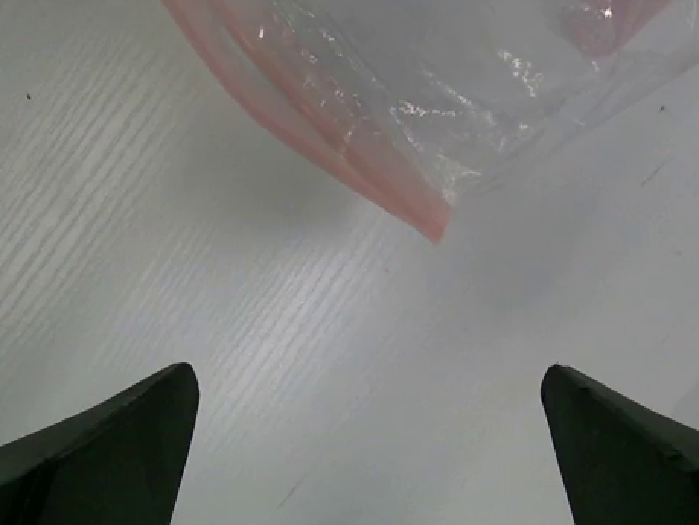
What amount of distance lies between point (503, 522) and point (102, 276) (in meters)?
0.25

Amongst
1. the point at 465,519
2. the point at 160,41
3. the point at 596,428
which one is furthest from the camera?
the point at 465,519

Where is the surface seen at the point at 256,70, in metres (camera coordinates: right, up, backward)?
(-0.037, 0.077, -0.247)

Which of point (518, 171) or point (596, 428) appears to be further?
point (518, 171)

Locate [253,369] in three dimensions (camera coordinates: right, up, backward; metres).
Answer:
(-0.045, -0.050, -0.278)

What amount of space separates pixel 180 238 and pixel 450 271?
4.87 inches

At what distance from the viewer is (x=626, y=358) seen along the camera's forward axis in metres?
0.32

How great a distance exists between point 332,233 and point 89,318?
11.1 cm

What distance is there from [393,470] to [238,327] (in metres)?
0.11

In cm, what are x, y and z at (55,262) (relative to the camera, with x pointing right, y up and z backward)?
(-12.1, 0.0, -25.1)

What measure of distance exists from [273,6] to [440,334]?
6.42 inches

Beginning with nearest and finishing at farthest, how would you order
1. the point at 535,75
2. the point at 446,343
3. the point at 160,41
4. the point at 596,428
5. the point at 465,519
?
the point at 596,428 → the point at 160,41 → the point at 535,75 → the point at 446,343 → the point at 465,519

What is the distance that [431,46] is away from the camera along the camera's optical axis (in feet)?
0.84

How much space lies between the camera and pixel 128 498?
10.7 centimetres

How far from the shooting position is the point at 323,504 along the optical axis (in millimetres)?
303

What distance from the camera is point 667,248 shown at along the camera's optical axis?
0.997 feet

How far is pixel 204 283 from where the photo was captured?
264 mm

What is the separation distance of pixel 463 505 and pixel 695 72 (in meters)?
0.25

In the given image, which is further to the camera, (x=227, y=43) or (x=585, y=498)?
(x=227, y=43)

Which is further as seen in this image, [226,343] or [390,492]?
[390,492]

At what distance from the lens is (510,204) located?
28.1cm

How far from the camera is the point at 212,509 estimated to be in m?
0.29

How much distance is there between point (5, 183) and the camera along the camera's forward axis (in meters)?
0.24
